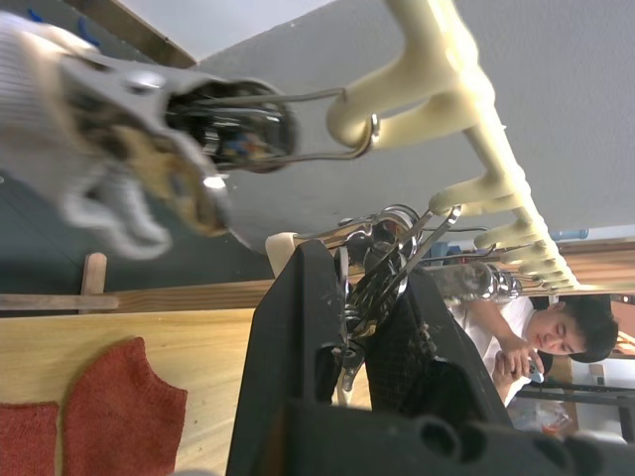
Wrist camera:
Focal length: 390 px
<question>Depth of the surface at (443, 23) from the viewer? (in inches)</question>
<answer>Depth: 3.0 inches.</answer>
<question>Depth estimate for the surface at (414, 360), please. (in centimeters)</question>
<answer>It's about 6.6 centimeters away.</answer>
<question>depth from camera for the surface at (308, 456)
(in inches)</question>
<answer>Roughly 1.7 inches.</answer>
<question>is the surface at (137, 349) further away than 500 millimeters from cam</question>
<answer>No.</answer>
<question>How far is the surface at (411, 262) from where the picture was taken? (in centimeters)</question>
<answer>It's roughly 7.9 centimeters from the lens.</answer>
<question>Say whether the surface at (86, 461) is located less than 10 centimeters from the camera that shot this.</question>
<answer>No.</answer>
